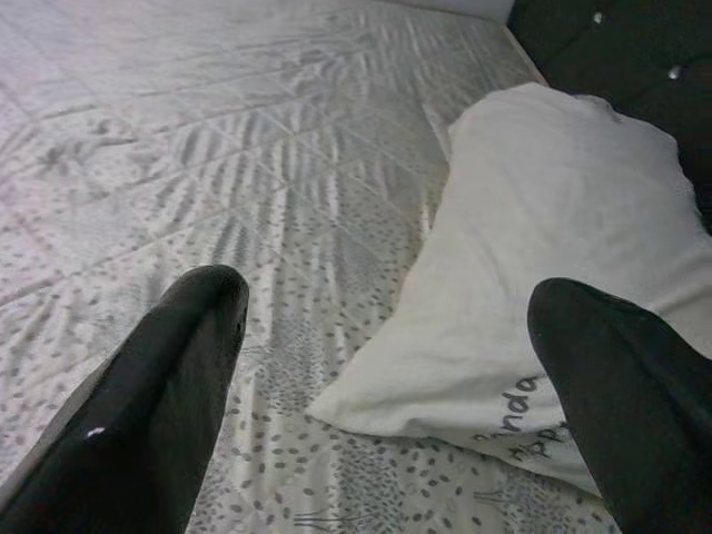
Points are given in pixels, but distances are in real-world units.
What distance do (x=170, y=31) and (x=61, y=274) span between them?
632mm

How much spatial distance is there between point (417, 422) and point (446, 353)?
0.07 metres

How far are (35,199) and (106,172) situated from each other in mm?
87

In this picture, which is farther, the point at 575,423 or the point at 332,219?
the point at 332,219

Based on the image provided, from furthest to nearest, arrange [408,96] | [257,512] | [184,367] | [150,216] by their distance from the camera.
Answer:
[408,96]
[150,216]
[257,512]
[184,367]

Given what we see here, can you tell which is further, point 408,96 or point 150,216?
point 408,96

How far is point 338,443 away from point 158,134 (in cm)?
51.3

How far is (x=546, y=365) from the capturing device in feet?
0.33

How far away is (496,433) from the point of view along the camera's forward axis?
1.208 ft

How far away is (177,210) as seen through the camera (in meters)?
0.56

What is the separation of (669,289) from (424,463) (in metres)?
0.27

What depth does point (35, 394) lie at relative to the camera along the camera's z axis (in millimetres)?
384

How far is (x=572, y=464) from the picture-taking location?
0.37 m

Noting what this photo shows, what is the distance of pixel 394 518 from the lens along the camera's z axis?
0.37m

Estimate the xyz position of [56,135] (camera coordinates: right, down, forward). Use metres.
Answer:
(-0.417, -0.180, 0.614)

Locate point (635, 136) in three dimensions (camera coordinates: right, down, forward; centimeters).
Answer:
(36.3, -17.3, 59.6)

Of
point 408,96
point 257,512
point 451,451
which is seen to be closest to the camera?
point 257,512

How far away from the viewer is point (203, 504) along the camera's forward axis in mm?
353

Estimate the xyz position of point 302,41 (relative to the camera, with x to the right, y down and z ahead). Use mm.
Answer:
(-127, -484, 967)

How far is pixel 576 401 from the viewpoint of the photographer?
86 millimetres

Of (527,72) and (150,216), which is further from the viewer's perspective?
(527,72)

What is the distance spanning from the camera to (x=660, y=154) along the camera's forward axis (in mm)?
576

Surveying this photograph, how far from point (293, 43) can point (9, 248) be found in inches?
27.41
